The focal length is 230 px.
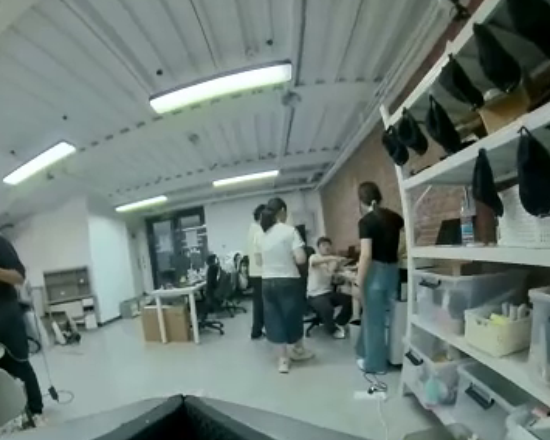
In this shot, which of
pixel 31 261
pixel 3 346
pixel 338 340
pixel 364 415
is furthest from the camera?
pixel 31 261

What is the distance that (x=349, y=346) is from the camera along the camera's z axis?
237.6 centimetres

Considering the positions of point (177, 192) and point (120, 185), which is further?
point (177, 192)

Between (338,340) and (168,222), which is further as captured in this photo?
(168,222)

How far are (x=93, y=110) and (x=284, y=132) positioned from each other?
8.259ft

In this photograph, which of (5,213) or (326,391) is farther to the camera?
(5,213)

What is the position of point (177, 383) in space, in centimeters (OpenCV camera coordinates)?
(-76.5, 140.1, 157.3)

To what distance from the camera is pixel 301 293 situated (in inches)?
80.02

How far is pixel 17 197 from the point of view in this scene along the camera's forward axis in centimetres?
268.2

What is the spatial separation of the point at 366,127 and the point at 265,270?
232.3 cm

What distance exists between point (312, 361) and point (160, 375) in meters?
1.48

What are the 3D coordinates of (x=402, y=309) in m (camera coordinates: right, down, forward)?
(1.084, 0.659, 1.888)

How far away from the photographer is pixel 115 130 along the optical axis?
8.056 feet

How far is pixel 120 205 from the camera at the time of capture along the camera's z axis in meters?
4.17

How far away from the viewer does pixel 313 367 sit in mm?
1932

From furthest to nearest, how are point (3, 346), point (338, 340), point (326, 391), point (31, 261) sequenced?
point (31, 261) → point (338, 340) → point (326, 391) → point (3, 346)

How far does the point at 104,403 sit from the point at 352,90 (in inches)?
159.21

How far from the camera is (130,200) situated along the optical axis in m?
4.56

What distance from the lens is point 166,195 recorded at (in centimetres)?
487.2

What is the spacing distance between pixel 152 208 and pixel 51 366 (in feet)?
13.18

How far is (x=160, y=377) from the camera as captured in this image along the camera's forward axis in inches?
65.25

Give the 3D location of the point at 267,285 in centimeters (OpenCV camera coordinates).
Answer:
(-5.0, 55.4, 199.7)

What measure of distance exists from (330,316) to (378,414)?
1.39 meters
